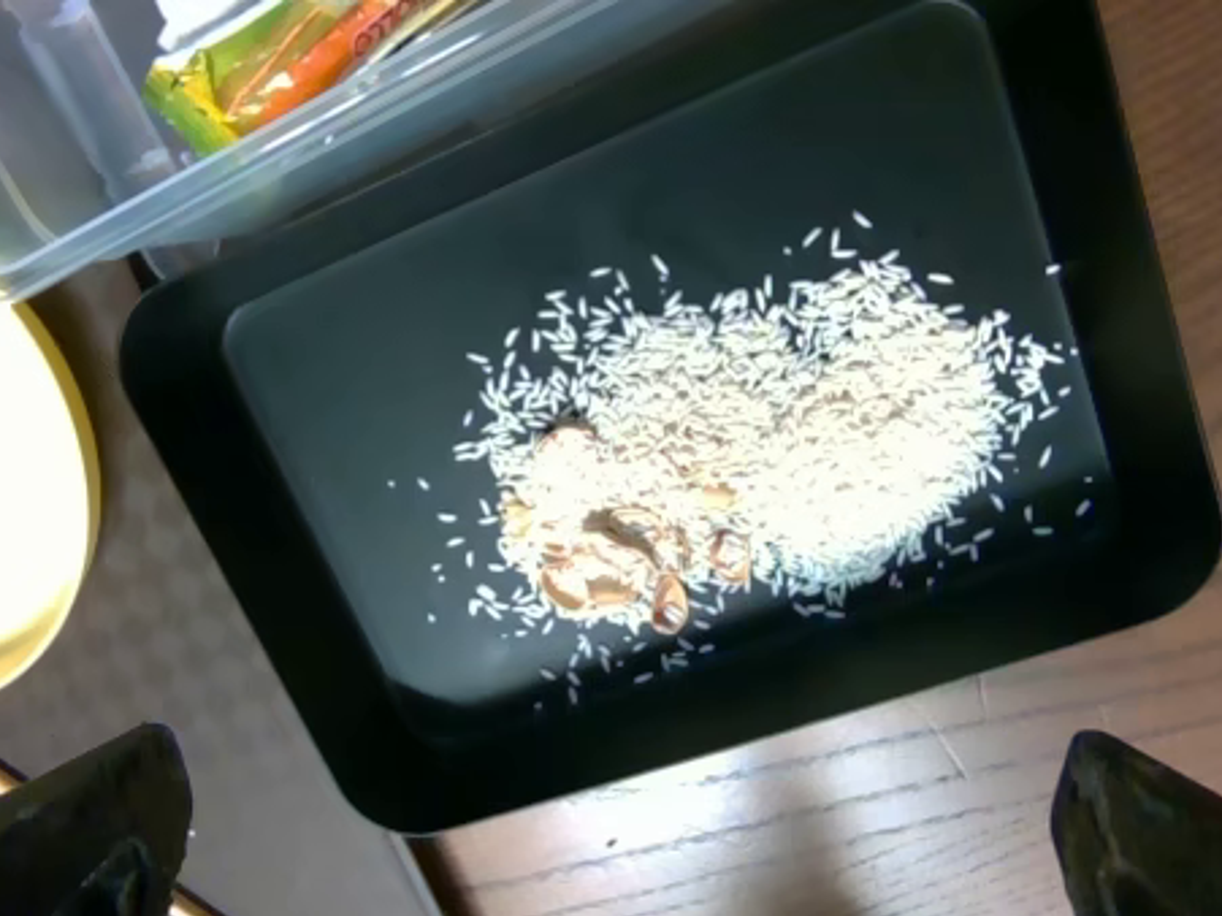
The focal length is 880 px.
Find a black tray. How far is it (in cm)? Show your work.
Location: (922, 112)
Edge pixels: (208, 534), (1152, 250)
Apparent size = √((1152 − 208)² + (534 − 250)²) = 986 px
Real size ≈ 27.4 cm
Distance from the camera = focal length × real size / apparent size = 880 × 27.4 / 986 = 24.5 cm
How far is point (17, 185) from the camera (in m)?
0.214
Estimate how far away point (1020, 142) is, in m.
0.243
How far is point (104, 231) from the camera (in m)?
0.178
